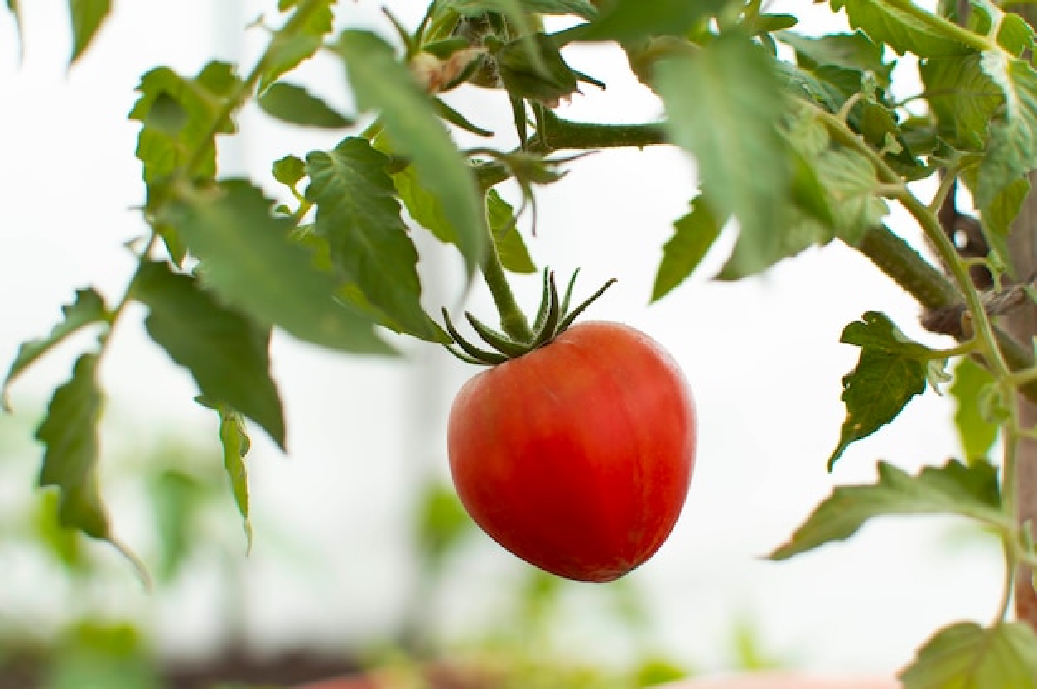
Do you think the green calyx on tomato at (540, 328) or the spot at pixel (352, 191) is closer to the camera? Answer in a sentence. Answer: The spot at pixel (352, 191) is in front.
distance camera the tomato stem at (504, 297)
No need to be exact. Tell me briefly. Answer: About 62 centimetres from the camera.
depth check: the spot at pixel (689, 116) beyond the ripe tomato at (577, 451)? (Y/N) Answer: N.
